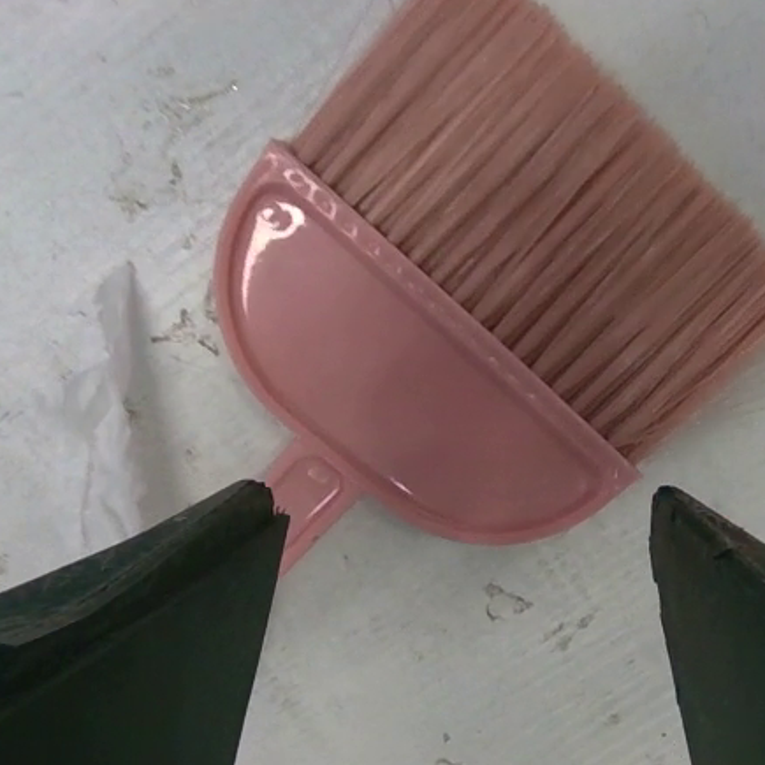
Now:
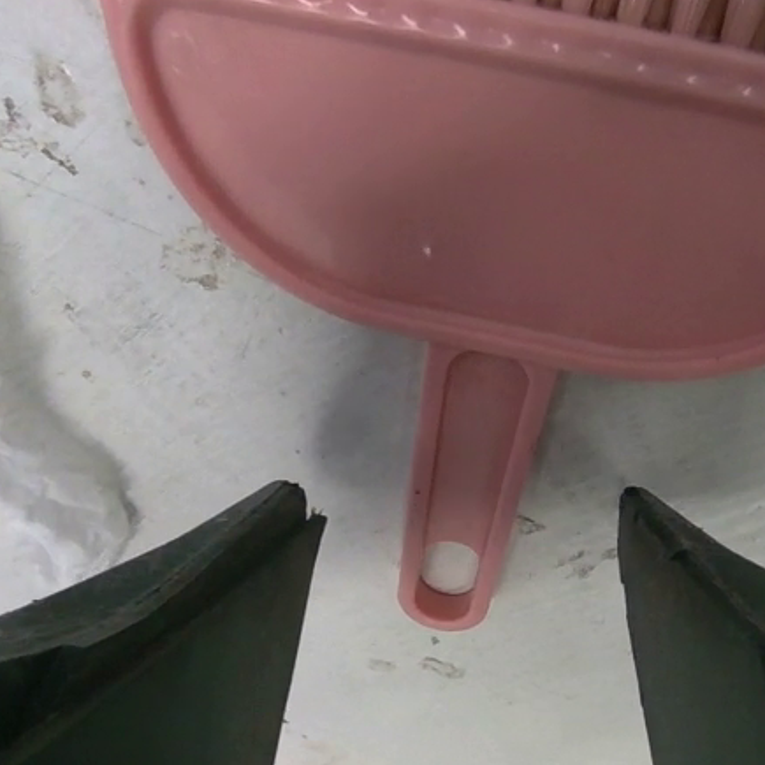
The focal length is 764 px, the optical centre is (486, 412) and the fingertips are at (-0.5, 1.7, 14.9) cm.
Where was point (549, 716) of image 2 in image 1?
out of view
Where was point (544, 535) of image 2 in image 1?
[532, 611]
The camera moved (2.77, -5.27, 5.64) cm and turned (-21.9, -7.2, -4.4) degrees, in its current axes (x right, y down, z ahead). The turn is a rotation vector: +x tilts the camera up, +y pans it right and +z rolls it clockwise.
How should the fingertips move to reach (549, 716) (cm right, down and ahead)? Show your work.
In image 1: out of view, so can't triangulate
Depth ≈ 21.0 cm
Right of the camera = (x - centre x) × depth / focal length = (549 - 486) × 21.0 / 764 = 1.7 cm
Down from the camera = (y - centre y) × depth / focal length = (716 - 412) × 21.0 / 764 = 8.4 cm
Offset = (right, down, depth) - fingertips = (1.7, 8.4, 21.0) - (-0.5, 1.7, 14.9) = (2.2, 6.7, 6.1) cm
If I closed now, would that point be between the fingertips? no
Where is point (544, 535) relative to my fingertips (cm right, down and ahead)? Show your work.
In image 1: (532, 611)
Lens distortion: small
With the camera's turn undone = (532, 611) rotated by (21.9, 7.2, 4.4) degrees = (624, 321)
Shift in y = 321 - 535 = -214 px
Pixels from centre = 321 - 412 = -91 px
Depth = (focal length × move down - pixels from centre × move ahead) / shift = (764 × (-5.27) - (-91) × 5.64) / (-214) = (-4026.28 - (-513.24)) / (-214) = -3513.04 / (-214) = 16.4 cm
Right of the camera = (x - centre x) × depth / focal length = (544 - 486) × 16.4 / 764 = 1.2 cm
Down from the camera = (y - centre y) × depth / focal length = (535 - 412) × 16.4 / 764 = 2.6 cm
Offset = (right, down, depth) - fingertips = (1.2, 2.6, 16.4) - (-0.5, 1.7, 14.9) = (1.7, 0.9, 1.5) cm
If I closed now, would that point be between the fingertips? maybe
